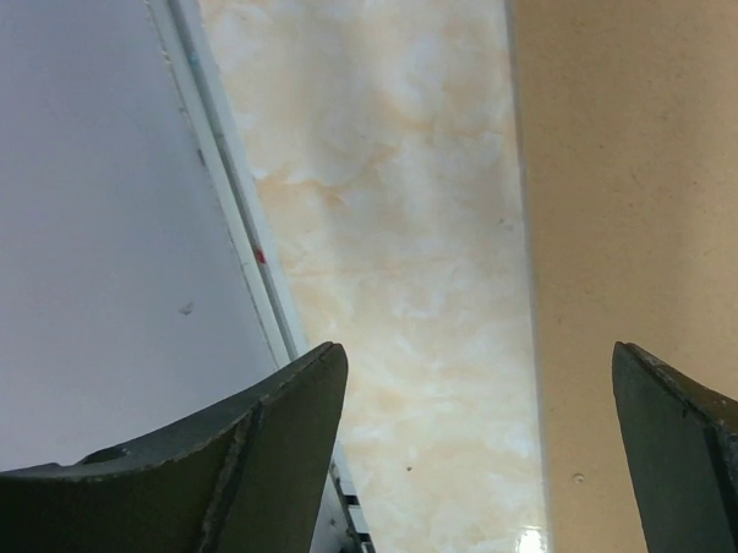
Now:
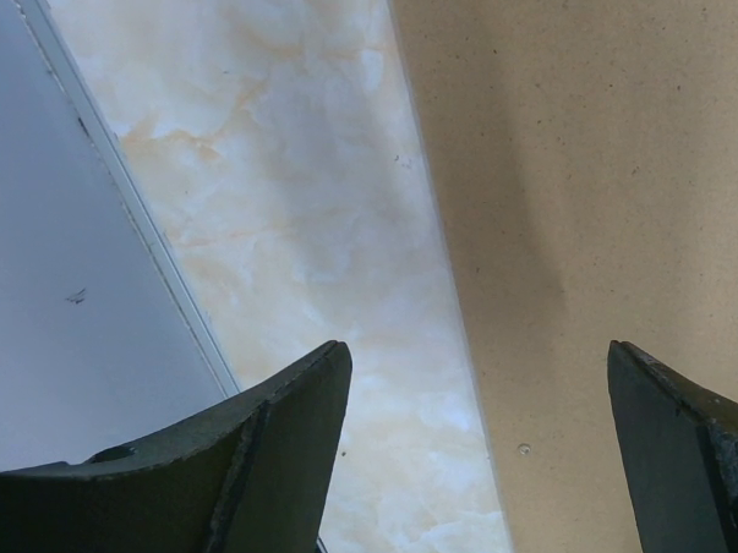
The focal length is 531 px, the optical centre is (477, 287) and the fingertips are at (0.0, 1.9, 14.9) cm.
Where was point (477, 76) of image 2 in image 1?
[582, 164]
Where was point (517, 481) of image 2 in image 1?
[567, 506]
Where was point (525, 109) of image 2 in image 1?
[620, 194]
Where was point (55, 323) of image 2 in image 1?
[163, 332]
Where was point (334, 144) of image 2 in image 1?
[447, 204]
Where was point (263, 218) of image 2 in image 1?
[373, 259]
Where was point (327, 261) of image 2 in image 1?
[424, 300]
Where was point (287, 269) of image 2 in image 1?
[386, 304]
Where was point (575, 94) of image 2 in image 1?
[664, 187]
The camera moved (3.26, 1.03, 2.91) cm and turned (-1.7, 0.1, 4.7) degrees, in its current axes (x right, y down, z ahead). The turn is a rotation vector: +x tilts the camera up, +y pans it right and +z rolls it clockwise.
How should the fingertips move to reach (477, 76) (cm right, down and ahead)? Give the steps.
Match in image 1: (582, 164)
Lens distortion: small
With the camera's turn undone = (582, 164) rotated by (1.7, -0.1, -4.7) degrees = (571, 139)
Shift in x = 571 − 477 = 94 px
Pixels from centre = 571 − 477 = 94 px
Depth = (focal length × move right − pixels from centre × move ahead) ÷ shift = (531 × 3.26 − 94 × 2.91) ÷ 94 = (1731.06 − 273.54) ÷ 94 = 1457.52 ÷ 94 = 15.5 cm
Right of the camera = (x − centre x) × depth ÷ focal length = (477 − 477) × 15.5 ÷ 531 = 0.0 cm
Down from the camera = (y − centre y) × depth ÷ focal length = (76 − 287) × 15.5 ÷ 531 = -6.2 cm
From the fingertips = (right, down, depth) − fingertips = (0.0, -6.2, 15.5) − (0.0, 1.9, 14.9) = (0.0, -8.1, 0.6) cm
Between the fingers? no
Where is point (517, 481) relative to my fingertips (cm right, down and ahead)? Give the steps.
Match in image 1: (567, 506)
Lens distortion: small
With the camera's turn undone = (567, 506) rotated by (1.7, -0.1, -4.7) degrees = (582, 480)
Shift in x = 582 − 517 = 65 px
Pixels from centre = 582 − 477 = 105 px
Depth = (focal length × move right − pixels from centre × move ahead) ÷ shift = (531 × 3.26 − 105 × 2.91) ÷ 65 = (1731.06 − 305.55) ÷ 65 = 1425.51 ÷ 65 = 21.9 cm
Right of the camera = (x − centre x) × depth ÷ focal length = (517 − 477) × 21.9 ÷ 531 = 1.6 cm
Down from the camera = (y − centre y) × depth ÷ focal length = (481 − 287) × 21.9 ÷ 531 = 8.0 cm
From the fingertips = (right, down, depth) − fingertips = (1.6, 8.0, 21.9) − (0.0, 1.9, 14.9) = (1.6, 6.1, 7.0) cm
Between the fingers? no
